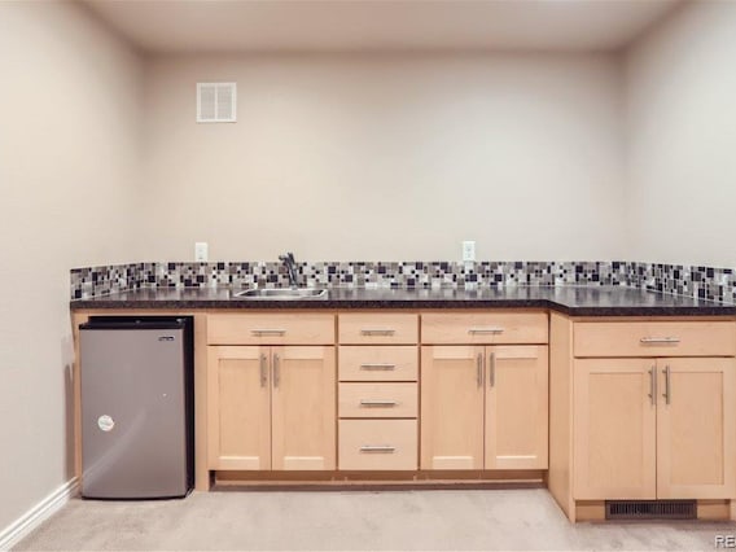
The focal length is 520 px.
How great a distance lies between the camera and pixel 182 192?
306 cm

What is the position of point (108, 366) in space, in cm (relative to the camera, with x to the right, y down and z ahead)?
(-113, 39, 231)

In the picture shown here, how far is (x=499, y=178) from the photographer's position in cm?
301

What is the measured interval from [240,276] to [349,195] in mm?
790

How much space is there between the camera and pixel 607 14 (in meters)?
2.53

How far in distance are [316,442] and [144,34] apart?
7.52 ft

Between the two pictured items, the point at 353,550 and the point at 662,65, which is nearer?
the point at 353,550

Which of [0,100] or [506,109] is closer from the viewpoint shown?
[0,100]

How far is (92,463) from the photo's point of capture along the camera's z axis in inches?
92.2

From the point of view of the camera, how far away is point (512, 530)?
81.5 inches

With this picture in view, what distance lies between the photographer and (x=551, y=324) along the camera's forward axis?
92.2 inches

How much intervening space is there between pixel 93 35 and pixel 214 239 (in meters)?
1.16

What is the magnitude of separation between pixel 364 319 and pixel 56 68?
173 centimetres

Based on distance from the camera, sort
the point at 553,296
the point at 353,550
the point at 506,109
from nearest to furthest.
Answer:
1. the point at 353,550
2. the point at 553,296
3. the point at 506,109

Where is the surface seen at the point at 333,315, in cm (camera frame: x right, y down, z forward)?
(-16, 18, 241)

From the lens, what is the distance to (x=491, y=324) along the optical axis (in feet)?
7.79

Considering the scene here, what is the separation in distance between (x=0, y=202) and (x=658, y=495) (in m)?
2.77

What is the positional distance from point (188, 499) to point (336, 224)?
5.19ft

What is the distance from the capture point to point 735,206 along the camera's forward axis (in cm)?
207

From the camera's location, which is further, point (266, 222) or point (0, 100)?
point (266, 222)

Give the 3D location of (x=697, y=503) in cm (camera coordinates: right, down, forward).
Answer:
(135, 93, 211)

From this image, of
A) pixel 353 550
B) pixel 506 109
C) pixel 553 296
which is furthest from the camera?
pixel 506 109

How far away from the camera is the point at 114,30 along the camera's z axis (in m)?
2.75
